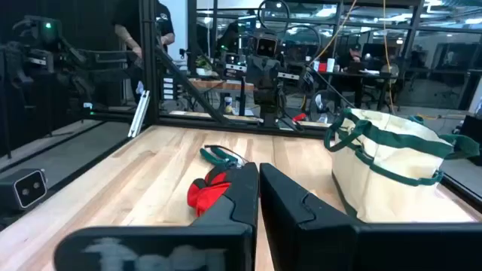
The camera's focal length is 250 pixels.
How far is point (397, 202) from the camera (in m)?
0.332
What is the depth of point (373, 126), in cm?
33.8
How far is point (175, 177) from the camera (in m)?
0.476
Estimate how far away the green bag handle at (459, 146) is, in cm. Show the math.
True size ≈ 3.4 cm
Endpoints: (459, 135), (459, 158)
Apparent size = 158 − 135 = 23 px
Depth = focal length × true size ÷ apparent size = 250 × 3.4 ÷ 23 = 37.0 cm
